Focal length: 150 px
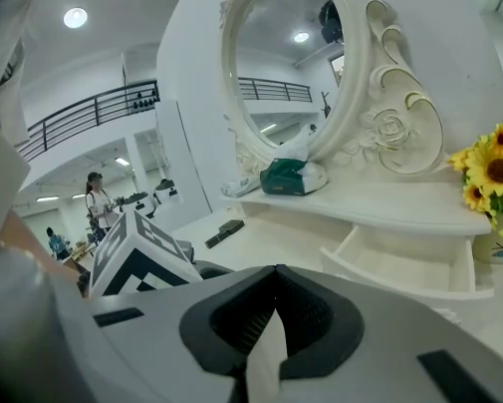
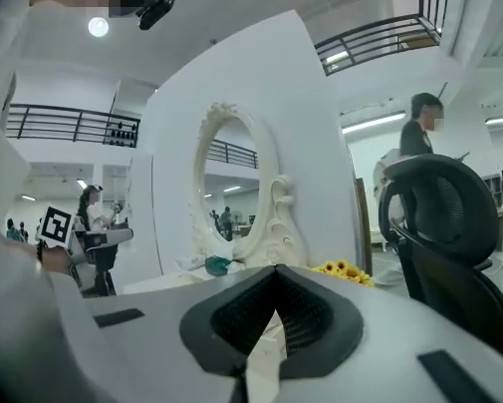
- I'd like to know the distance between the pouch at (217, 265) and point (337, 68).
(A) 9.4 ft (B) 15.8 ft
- (A)
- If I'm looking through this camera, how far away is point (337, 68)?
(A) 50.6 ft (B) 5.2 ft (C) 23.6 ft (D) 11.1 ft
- (B)
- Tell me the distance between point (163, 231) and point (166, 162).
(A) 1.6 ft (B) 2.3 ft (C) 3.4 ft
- (B)
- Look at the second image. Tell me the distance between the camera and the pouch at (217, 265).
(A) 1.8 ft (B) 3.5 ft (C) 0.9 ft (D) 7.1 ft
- (A)
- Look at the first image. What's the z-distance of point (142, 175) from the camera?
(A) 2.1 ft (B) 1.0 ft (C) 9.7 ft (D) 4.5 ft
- (C)
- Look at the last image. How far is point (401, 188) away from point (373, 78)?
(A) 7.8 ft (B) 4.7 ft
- (A)
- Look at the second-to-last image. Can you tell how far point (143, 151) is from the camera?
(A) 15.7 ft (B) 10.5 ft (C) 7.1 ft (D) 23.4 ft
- (B)
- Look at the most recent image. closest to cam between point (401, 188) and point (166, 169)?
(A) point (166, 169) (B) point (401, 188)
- (B)
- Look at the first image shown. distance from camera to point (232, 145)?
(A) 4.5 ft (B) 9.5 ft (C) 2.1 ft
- (C)
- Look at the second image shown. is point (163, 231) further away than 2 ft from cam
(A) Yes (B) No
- (A)
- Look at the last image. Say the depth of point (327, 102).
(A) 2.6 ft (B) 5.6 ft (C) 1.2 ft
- (C)
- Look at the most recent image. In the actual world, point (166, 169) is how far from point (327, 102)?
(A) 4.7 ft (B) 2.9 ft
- (A)
